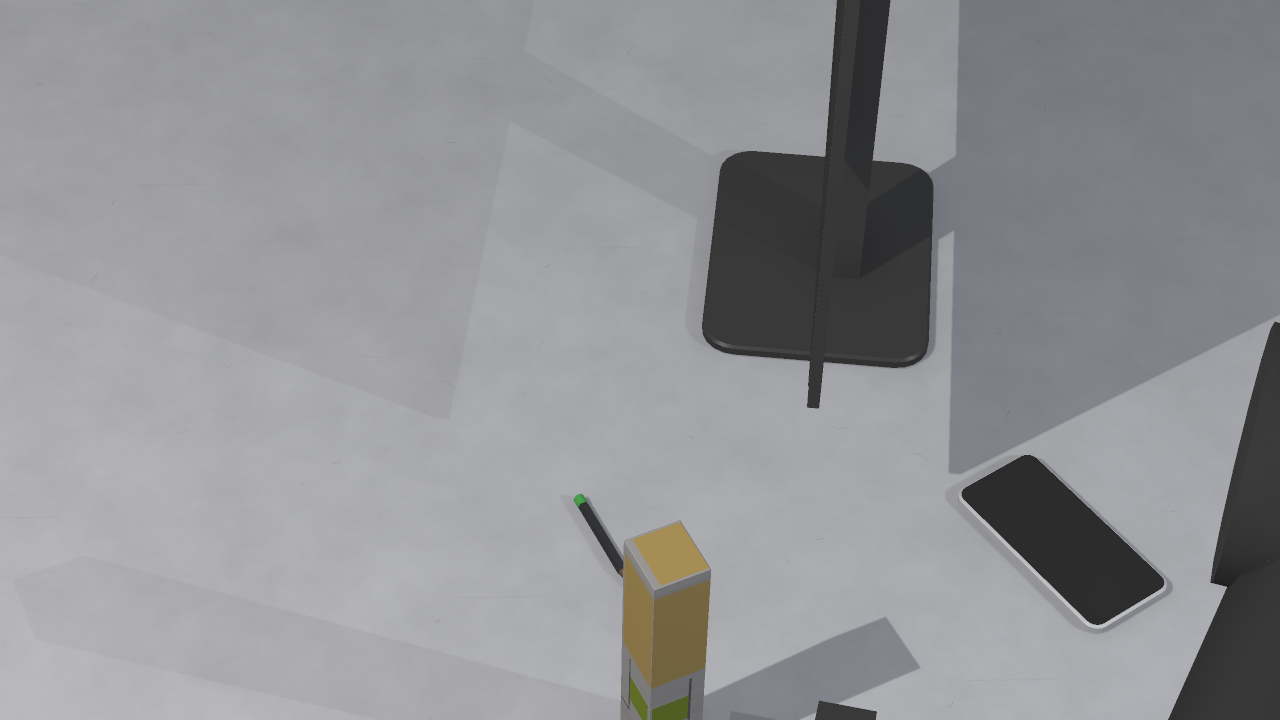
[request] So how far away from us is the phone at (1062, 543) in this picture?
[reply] Judging by eye, the phone at (1062, 543) is 5.8 feet from the camera.
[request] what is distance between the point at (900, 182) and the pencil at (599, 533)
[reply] The distance from the point at (900, 182) to the pencil at (599, 533) is 1.4 feet.
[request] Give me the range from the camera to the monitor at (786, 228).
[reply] The estimated depth of the monitor at (786, 228) from the camera is 6.5 feet.
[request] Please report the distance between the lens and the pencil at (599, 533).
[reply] The range from the camera to the pencil at (599, 533) is 5.8 feet.
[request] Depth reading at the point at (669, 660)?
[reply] Judging by eye, the point at (669, 660) is 5.1 feet from the camera.
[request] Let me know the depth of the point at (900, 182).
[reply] The camera's distance to the point at (900, 182) comes out to 6.6 feet.
